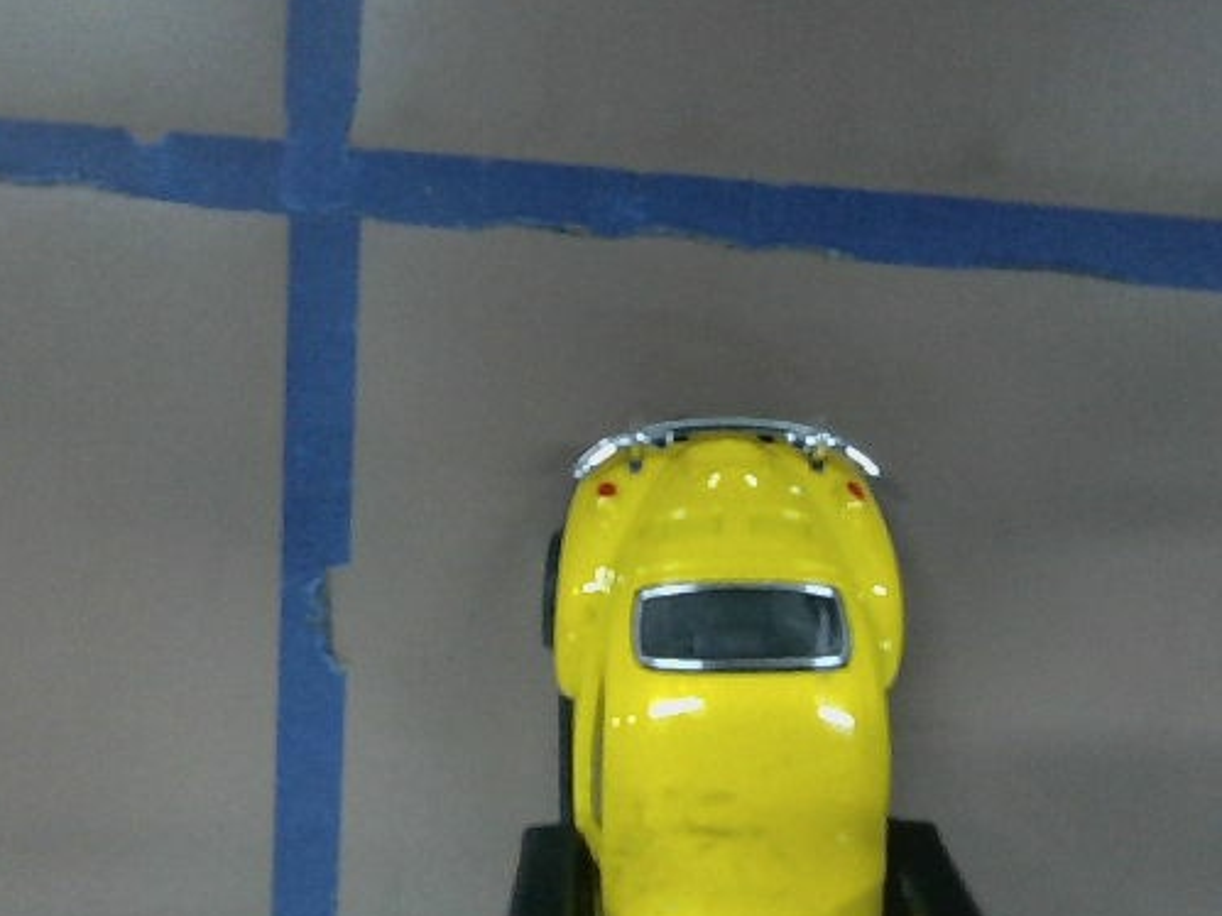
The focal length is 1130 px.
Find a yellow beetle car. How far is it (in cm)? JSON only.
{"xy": [723, 576], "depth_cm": 14.1}
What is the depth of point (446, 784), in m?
0.173
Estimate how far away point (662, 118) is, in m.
0.159
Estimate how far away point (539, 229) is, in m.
0.161
